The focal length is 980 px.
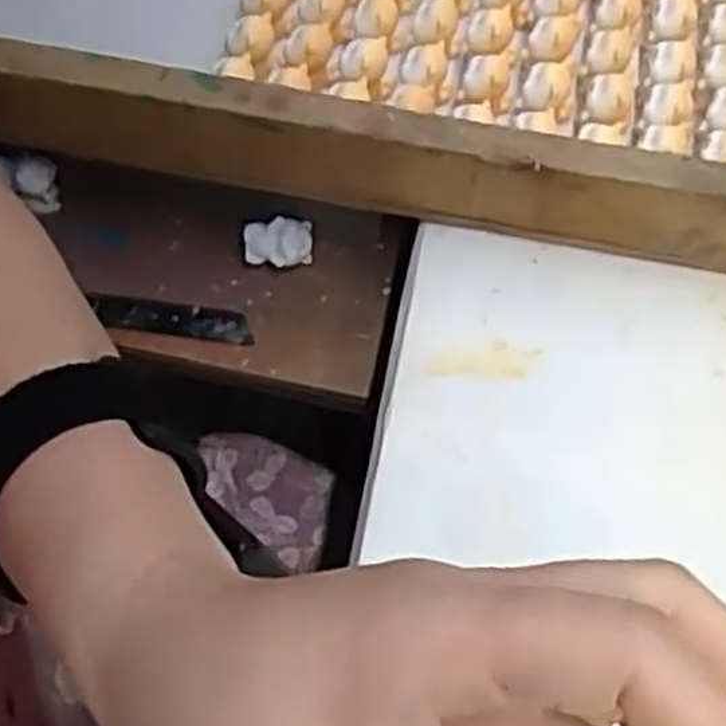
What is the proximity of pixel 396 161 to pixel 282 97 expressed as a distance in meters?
0.05

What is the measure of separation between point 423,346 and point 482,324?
2.6 centimetres

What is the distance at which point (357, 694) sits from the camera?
171 millimetres

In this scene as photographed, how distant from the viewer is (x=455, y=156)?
0.38 m

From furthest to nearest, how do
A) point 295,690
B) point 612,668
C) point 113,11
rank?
point 113,11 > point 295,690 > point 612,668

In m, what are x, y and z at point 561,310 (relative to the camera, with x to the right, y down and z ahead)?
(0.080, -0.022, 0.402)

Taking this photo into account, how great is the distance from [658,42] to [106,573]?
1.142 ft

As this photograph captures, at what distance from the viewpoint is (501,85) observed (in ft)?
1.37

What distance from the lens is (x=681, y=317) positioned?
0.40 m

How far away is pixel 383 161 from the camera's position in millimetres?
390

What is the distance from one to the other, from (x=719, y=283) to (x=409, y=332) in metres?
0.13

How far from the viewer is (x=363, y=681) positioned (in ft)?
0.56

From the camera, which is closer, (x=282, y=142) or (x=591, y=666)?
(x=591, y=666)

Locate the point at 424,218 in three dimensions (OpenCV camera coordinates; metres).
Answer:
(0.026, -0.062, 0.415)

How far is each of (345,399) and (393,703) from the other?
0.28 meters

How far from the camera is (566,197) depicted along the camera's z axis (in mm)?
389

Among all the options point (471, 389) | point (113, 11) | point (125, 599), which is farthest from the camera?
point (113, 11)

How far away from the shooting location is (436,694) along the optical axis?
16.5 cm

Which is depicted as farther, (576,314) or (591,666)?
(576,314)

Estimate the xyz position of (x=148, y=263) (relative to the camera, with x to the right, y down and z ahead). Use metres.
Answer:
(-0.102, -0.047, 0.460)

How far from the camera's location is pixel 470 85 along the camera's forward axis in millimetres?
417

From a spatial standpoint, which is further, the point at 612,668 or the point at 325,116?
the point at 325,116

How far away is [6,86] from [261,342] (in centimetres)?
15.3
